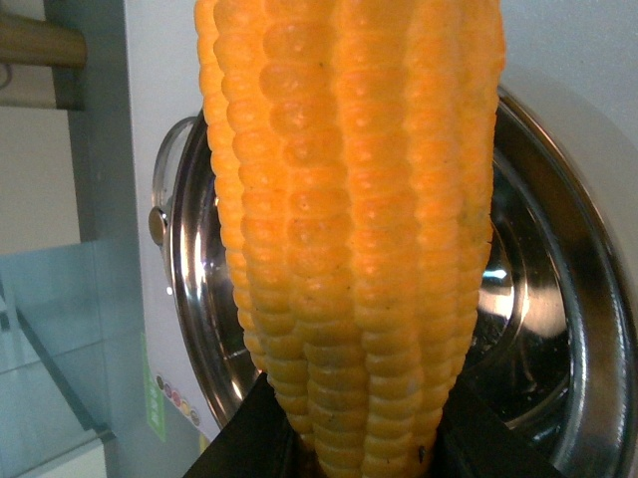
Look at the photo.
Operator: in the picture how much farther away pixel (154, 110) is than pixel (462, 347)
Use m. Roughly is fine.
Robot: 0.42
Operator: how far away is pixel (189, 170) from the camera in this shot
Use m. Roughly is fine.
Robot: 0.22
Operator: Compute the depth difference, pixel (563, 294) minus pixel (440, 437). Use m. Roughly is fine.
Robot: 0.04
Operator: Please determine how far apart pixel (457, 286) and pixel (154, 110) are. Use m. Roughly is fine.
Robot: 0.51
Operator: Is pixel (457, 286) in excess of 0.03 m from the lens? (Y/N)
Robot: Y
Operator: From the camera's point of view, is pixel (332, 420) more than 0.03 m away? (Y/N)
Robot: Y
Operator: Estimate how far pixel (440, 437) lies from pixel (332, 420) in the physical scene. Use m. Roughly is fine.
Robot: 0.02
